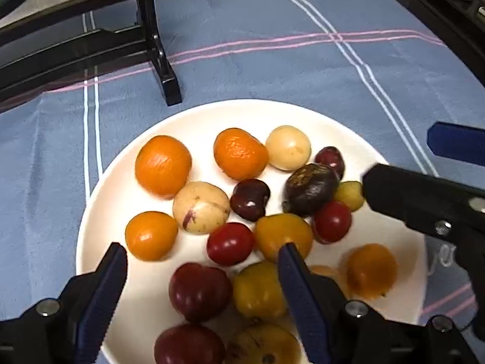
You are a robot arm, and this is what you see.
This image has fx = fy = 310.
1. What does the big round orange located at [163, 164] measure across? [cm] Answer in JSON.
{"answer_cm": 4.0}
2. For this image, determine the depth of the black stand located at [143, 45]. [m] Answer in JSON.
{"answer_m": 0.329}
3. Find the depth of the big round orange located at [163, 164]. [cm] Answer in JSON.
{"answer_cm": 21.9}
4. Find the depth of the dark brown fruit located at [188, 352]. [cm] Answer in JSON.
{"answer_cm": 14.8}
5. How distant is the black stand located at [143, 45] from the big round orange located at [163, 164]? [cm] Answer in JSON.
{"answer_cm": 17.8}
